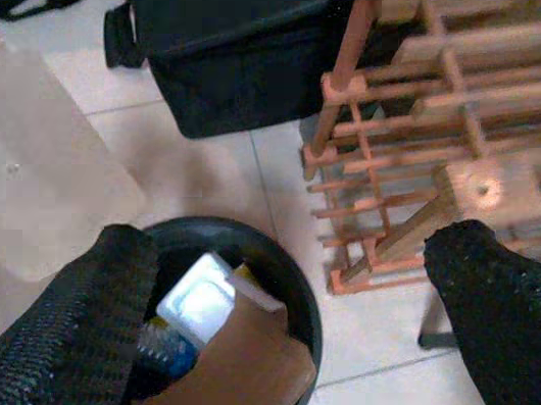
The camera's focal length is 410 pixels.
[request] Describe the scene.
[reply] The camera looks down at a pale tiled floor, with dark textured gripper fingers at the left and right edges. A round black container holding a brown piece that looks like cardboard and other items sits near the bottom. A reddish-brown slatted rack stands on the right, and a black container or bag is at the top.
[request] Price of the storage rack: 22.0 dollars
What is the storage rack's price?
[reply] The storage rack's price is 22.0 dollars.
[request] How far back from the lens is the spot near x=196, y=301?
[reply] 0.503 metres
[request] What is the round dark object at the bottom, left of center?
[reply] An open black bin
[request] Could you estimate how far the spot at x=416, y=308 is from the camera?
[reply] 0.643 metres
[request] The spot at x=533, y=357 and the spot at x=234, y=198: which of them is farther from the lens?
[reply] the spot at x=234, y=198
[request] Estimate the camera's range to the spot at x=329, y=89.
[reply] 0.465 metres
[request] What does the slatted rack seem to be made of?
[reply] It seems to be made of wood.
